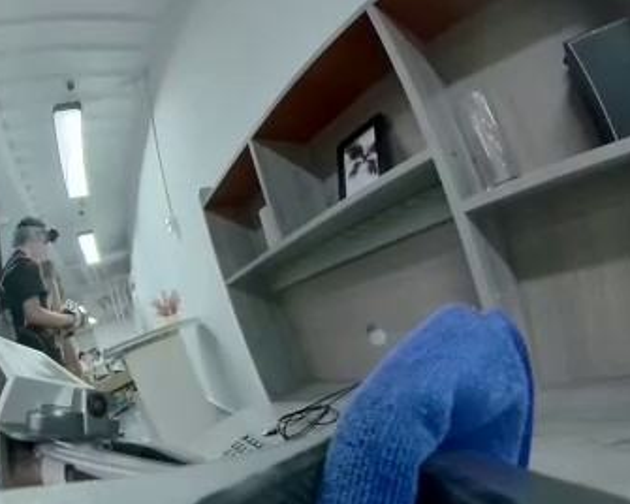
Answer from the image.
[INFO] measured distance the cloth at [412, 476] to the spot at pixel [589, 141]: 15.7 in.
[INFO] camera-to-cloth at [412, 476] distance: 2.4 in.
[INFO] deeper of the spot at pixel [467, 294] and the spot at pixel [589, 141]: The spot at pixel [467, 294].
